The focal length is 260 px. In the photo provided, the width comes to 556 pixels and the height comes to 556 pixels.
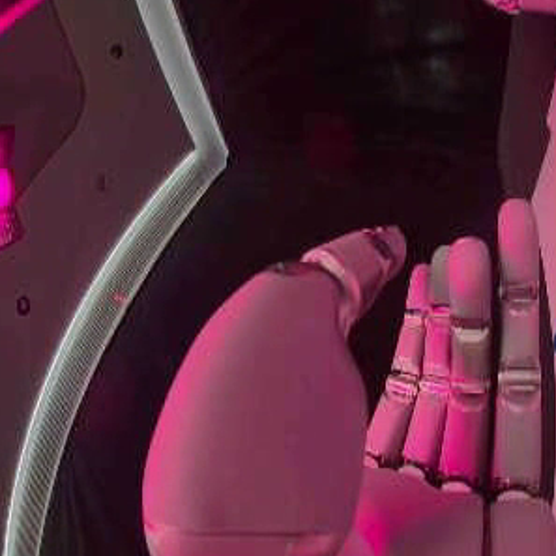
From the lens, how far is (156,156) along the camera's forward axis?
1253 mm

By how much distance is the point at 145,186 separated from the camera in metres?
1.30

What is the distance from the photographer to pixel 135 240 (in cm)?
132.9

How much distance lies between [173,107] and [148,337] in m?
0.89

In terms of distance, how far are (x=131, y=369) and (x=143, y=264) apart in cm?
47.6

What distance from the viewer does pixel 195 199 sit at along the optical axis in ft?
4.66

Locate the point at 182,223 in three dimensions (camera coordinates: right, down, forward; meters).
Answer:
(-0.536, -0.245, 1.397)

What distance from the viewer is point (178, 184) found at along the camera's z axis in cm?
135.2

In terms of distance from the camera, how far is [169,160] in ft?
4.26

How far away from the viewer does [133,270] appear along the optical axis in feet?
4.46

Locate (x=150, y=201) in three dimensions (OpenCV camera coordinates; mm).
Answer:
(-720, -348, 1357)

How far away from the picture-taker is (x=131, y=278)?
4.467 ft

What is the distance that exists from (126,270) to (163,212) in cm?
32.6

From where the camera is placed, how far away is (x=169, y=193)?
1.34 meters

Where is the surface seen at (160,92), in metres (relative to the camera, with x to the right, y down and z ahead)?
(-0.602, -0.711, 1.092)
